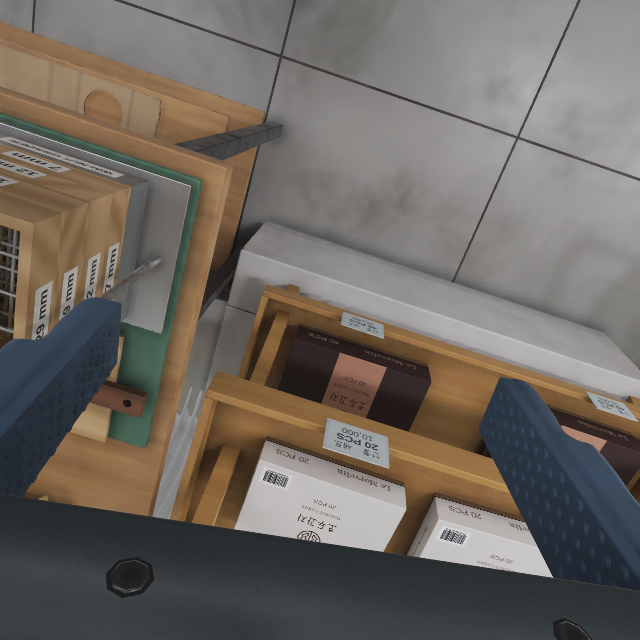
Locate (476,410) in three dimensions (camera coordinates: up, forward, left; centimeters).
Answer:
(-19.3, 109.6, -33.4)

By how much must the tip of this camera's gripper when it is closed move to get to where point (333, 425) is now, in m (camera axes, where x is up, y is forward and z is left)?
(-0.124, 0.523, -0.020)

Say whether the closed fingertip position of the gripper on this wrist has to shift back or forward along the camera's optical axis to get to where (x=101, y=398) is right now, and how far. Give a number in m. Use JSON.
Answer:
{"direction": "forward", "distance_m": 0.428}

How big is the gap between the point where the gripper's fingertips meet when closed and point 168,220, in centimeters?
39.6

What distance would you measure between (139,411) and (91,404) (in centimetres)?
6.3

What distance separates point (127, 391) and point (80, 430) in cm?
9.7

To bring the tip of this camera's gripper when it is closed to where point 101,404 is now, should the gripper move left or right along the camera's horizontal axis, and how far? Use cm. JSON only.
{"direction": "left", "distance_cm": 24.6}

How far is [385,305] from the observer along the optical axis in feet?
3.724

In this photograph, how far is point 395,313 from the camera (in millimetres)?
1140

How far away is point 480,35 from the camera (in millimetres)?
1164

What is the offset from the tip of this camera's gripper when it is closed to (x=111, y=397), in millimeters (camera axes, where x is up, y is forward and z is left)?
(-73, 426, 232)

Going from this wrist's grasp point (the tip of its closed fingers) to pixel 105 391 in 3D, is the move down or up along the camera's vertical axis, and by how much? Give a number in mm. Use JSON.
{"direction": "down", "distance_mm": 65}

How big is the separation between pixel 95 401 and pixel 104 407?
18 mm

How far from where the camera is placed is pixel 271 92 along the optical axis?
4.113 ft

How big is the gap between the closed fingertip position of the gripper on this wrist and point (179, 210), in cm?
39.0

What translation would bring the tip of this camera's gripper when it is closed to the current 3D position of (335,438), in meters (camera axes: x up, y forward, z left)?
(-0.136, 0.499, -0.022)

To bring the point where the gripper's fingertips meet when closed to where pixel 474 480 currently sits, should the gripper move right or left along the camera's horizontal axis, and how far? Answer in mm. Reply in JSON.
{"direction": "right", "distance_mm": 207}

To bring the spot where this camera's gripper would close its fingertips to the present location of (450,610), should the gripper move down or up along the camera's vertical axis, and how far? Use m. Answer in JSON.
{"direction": "down", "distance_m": 0.019}

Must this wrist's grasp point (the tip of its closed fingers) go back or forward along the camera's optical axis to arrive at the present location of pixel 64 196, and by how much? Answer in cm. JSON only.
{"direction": "forward", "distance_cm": 22.8}

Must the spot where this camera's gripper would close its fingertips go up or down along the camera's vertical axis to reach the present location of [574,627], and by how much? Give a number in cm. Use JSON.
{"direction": "down", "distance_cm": 2.1}
